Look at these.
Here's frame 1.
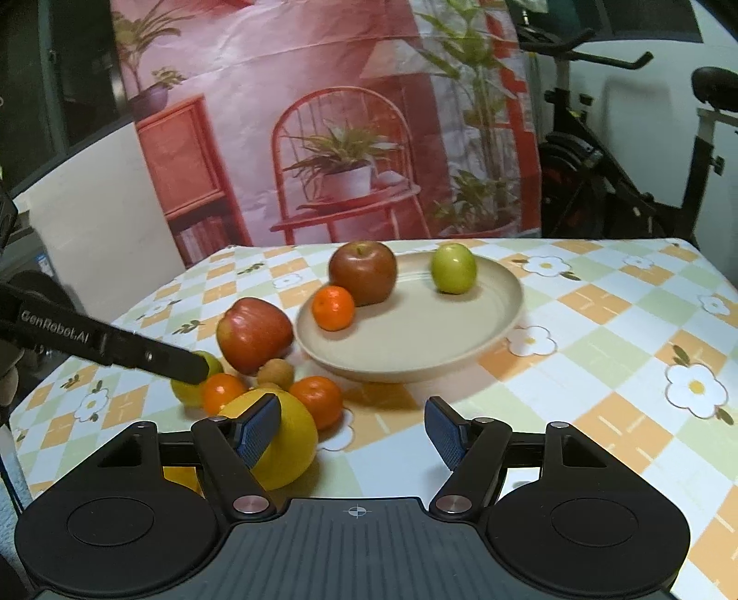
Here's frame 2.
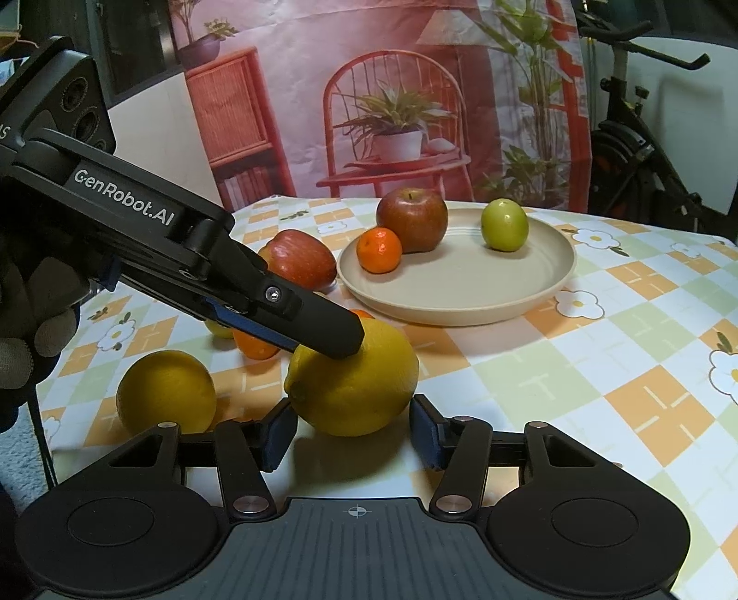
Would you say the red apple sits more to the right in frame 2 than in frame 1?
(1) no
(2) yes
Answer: 2
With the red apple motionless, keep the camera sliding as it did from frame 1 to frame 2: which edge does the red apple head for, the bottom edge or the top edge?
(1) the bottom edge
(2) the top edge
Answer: 2
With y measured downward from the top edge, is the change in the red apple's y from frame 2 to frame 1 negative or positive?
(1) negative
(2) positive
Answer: 2
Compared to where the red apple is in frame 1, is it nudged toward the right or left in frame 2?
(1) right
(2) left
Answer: 1
